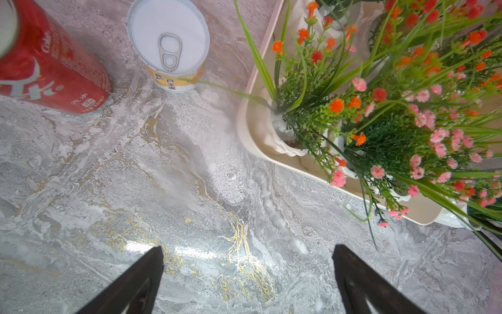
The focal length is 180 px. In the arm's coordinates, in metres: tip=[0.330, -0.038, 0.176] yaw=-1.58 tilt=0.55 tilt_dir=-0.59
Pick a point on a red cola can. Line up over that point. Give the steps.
Red cola can: at (51, 74)
Where the gripper would land: (212, 190)
Gap right in the picture ≈ -0.122 m
Gap up in the picture ≈ 0.103 m
Picture right, in the arm's axes = (cos(yaw), sin(yaw)) = (cos(-1.58), sin(-1.58)) = (-0.009, -1.000)
Picture up, in the arm's axes = (-sin(yaw), cos(yaw)) = (1.000, -0.009)
Move = gap right · picture right + gap up · picture up = -0.122 · (-0.009, -1.000) + 0.103 · (1.000, -0.009) = (0.104, 0.121) m
Target = tip + move = (0.330, -0.038) + (0.104, 0.121) = (0.434, 0.083) m
Length of the move = √(0.104² + 0.121²) = 0.160 m
Lined up to begin with (within 0.02 m)? 0.160 ≥ 0.02, so no
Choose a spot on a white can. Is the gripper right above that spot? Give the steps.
White can: at (168, 33)
Where the gripper would land: (212, 190)
Gap right in the picture ≈ -0.049 m
Gap up in the picture ≈ 0.160 m
Picture right, in the arm's axes = (cos(yaw), sin(yaw)) = (cos(-1.58), sin(-1.58)) = (-0.009, -1.000)
Picture up, in the arm's axes = (-sin(yaw), cos(yaw)) = (1.000, -0.009)
Move = gap right · picture right + gap up · picture up = -0.049 · (-0.009, -1.000) + 0.160 · (1.000, -0.009) = (0.160, 0.048) m
Target = tip + move = (0.330, -0.038) + (0.160, 0.048) = (0.490, 0.010) m
Length of the move = √(0.160² + 0.048²) = 0.167 m
Lined up (within 0.02 m)? 0.167 ≥ 0.02, so no
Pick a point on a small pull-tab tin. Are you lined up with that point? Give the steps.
Small pull-tab tin: at (170, 57)
Where the gripper would land: (212, 190)
Gap right in the picture ≈ -0.047 m
Gap up in the picture ≈ 0.139 m
Picture right, in the arm's axes = (cos(yaw), sin(yaw)) = (cos(-1.58), sin(-1.58)) = (-0.009, -1.000)
Picture up, in the arm's axes = (-sin(yaw), cos(yaw)) = (1.000, -0.009)
Move = gap right · picture right + gap up · picture up = -0.047 · (-0.009, -1.000) + 0.139 · (1.000, -0.009) = (0.139, 0.046) m
Target = tip + move = (0.330, -0.038) + (0.139, 0.046) = (0.469, 0.008) m
Length of the move = √(0.139² + 0.046²) = 0.146 m
Lined up (within 0.02 m)? 0.146 ≥ 0.02, so no
